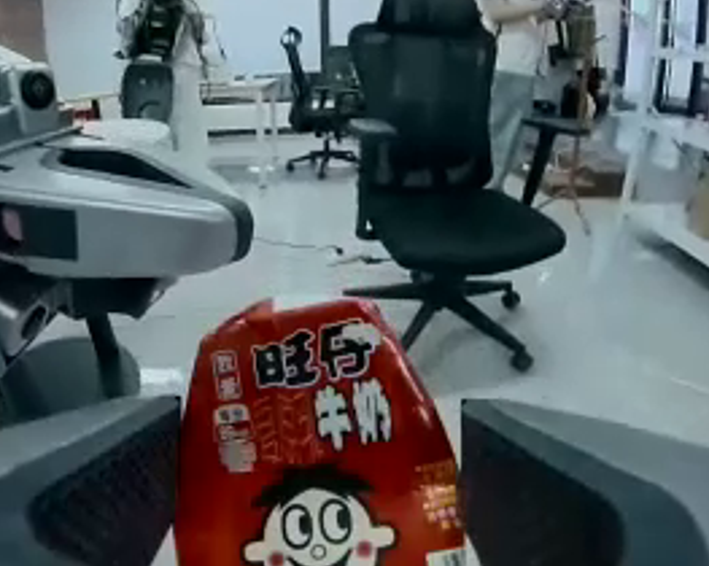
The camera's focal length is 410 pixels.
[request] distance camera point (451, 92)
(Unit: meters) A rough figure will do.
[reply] That's 1.27 m.
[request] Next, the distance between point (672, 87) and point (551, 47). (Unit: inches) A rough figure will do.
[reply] Estimated: 129 in.
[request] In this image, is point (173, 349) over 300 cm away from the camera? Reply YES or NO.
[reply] NO
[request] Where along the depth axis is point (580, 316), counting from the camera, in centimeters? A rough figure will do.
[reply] Approximately 157 cm.
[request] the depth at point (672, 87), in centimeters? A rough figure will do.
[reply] Close to 557 cm.
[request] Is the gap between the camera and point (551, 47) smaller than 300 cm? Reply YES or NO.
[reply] NO
